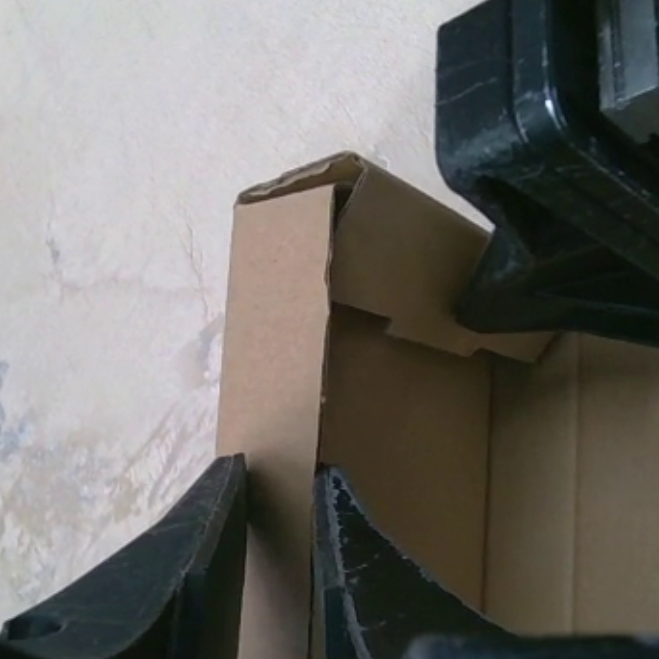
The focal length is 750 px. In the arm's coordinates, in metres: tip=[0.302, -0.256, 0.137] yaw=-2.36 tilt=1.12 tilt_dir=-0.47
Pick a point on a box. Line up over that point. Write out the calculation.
Box: at (586, 482)
Going straight down, the gripper lands at: (406, 481)
Gap right in the picture ≈ 0.030 m
Gap up in the picture ≈ 0.000 m
Picture right, in the arm's axes = (cos(yaw), sin(yaw)) = (cos(-2.36), sin(-2.36)) = (-0.710, -0.704)
Picture up, in the arm's axes = (-sin(yaw), cos(yaw)) = (0.704, -0.710)
Move = gap right × picture right + gap up × picture up = 0.030 × (-0.710, -0.704) + 0.000 × (0.704, -0.710) = (-0.021, -0.021) m
Goal = tip + move = (0.302, -0.256) + (-0.021, -0.021) = (0.281, -0.277) m
Distance to move = √((-0.021)² + (-0.021)²) = 0.030 m
Lined up already (within 0.02 m)? 0.030 ≥ 0.02, so no
